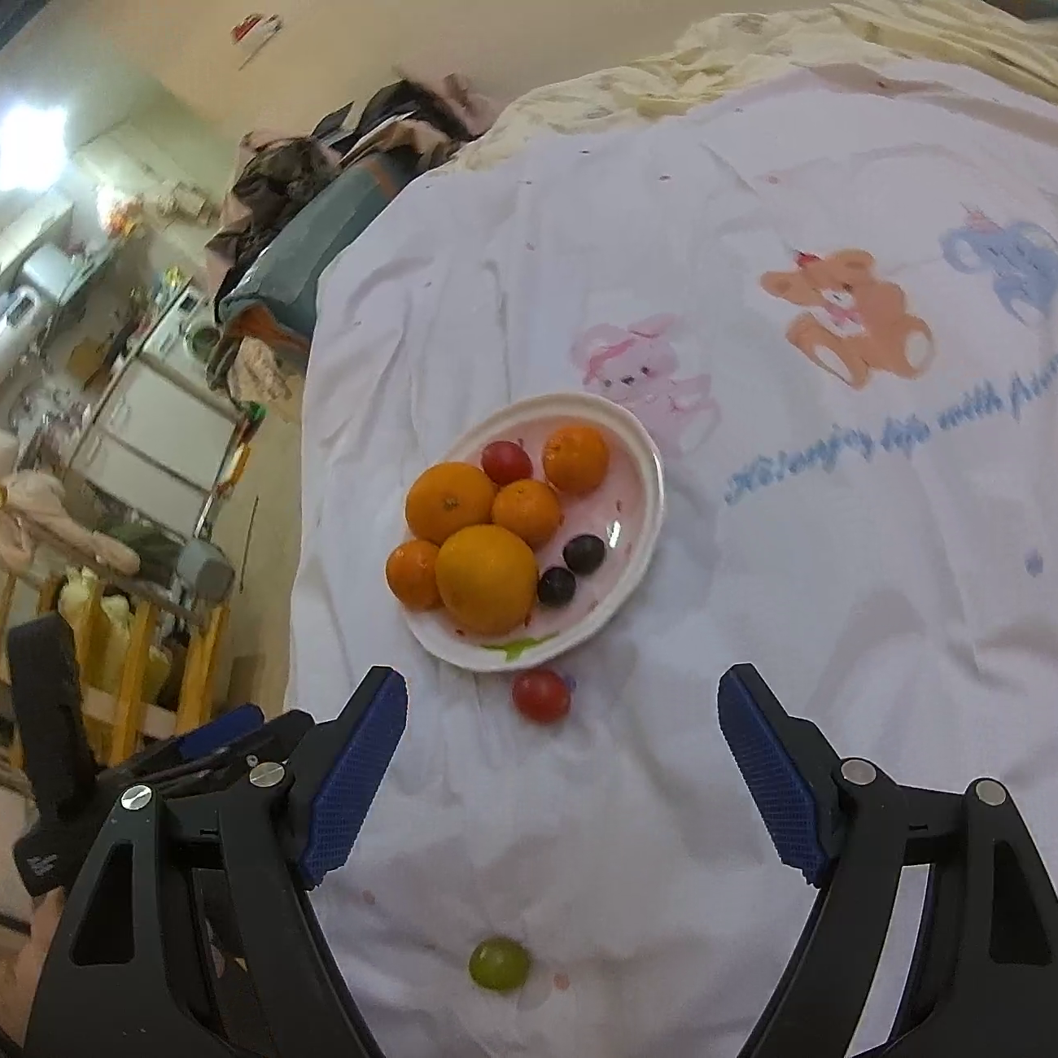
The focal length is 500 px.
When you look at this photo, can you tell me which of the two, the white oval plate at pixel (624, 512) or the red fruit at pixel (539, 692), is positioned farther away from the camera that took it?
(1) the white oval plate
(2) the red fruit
1

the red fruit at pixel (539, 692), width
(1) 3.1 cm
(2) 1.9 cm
1

